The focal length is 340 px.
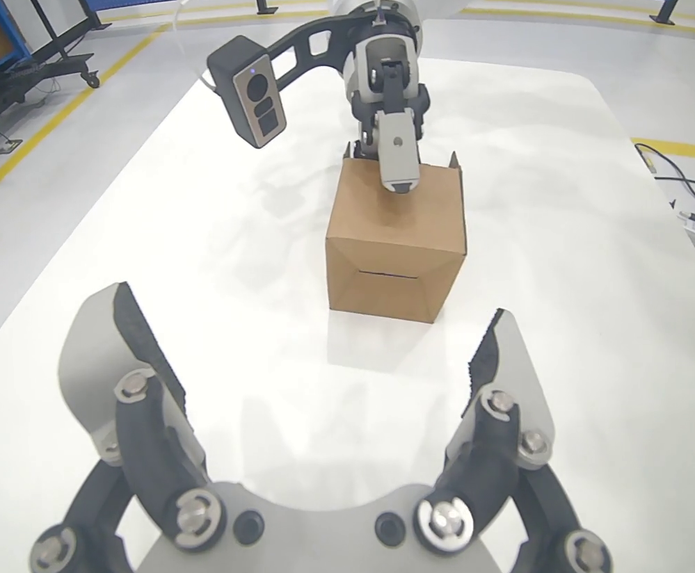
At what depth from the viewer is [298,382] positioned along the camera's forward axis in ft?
0.738

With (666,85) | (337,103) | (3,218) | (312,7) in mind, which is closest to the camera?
(337,103)

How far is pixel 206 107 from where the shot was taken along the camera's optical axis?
0.444m

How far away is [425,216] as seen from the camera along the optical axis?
206mm

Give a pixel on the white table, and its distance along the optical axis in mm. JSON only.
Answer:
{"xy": [177, 256], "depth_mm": 289}

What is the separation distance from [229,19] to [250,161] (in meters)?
2.990

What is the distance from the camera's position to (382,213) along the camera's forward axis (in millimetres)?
207

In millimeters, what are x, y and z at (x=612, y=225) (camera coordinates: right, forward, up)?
(255, 327, 59)

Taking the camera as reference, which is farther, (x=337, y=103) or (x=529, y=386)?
(x=337, y=103)

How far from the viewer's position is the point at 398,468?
0.196 meters

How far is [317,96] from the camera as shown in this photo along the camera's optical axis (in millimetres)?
459

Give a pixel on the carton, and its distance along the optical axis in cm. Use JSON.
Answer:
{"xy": [394, 247], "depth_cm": 19.8}

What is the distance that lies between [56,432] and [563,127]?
60.1 centimetres

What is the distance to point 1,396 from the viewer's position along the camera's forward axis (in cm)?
20.8

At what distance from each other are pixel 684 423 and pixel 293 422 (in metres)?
0.260

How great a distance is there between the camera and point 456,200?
0.700 feet

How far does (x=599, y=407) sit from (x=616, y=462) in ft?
0.115

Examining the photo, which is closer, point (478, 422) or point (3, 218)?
point (478, 422)

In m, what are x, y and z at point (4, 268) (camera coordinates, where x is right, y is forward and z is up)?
(-1.260, 1.079, 0.071)
